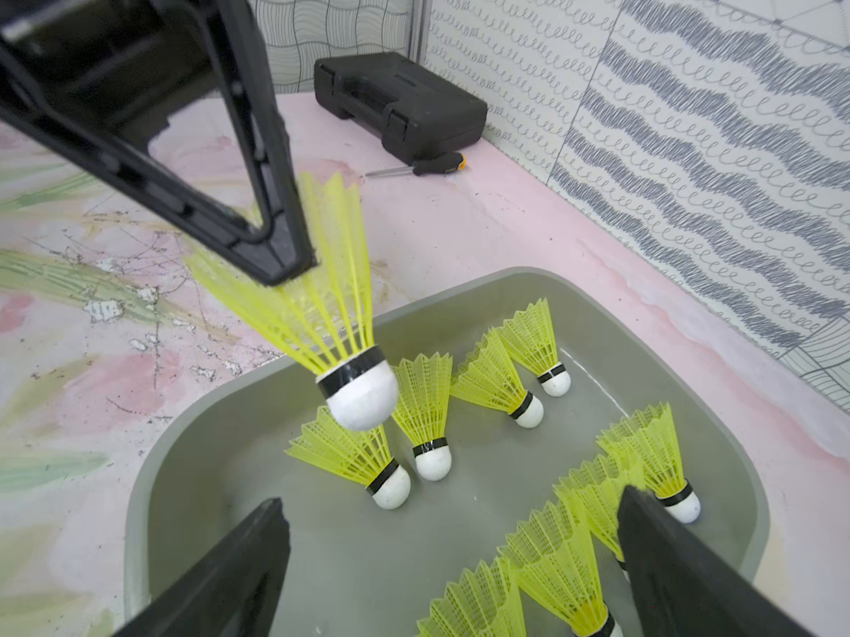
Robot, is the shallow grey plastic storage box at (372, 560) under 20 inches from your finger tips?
yes

